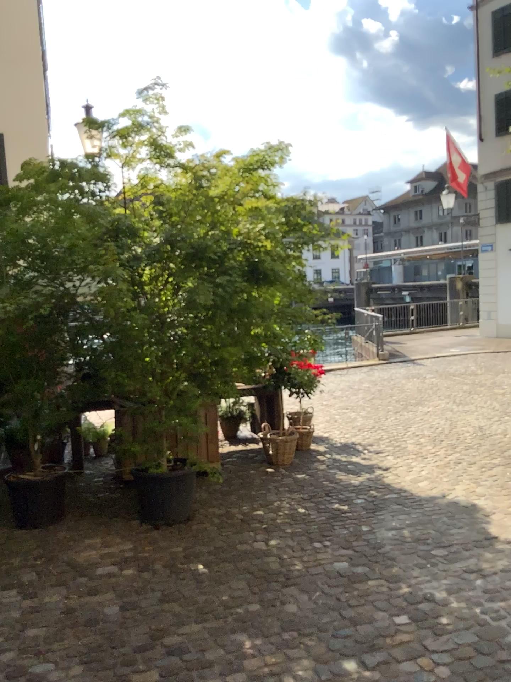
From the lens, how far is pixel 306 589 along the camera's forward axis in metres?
3.14

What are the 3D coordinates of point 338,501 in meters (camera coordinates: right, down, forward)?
(0.66, 1.32, 4.62)

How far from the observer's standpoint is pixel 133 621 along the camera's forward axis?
2.88 meters

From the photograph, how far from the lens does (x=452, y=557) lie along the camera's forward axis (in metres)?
3.45

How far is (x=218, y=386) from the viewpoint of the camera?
4.40 meters

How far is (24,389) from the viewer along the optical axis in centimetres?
422

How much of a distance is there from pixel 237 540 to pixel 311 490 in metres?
1.23

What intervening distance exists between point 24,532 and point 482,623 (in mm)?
3177

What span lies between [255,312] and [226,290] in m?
0.28

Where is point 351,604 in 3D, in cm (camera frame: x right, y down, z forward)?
(49, 138, 294)

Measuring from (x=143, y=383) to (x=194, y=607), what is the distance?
1.72 metres

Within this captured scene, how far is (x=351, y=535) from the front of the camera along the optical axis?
152 inches

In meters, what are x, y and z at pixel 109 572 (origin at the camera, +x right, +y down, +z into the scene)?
(-0.90, 1.42, 3.45)

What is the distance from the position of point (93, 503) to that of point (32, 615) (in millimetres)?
1905

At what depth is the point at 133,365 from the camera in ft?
13.5

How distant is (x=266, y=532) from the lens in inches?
157

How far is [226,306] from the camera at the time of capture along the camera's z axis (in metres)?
4.03
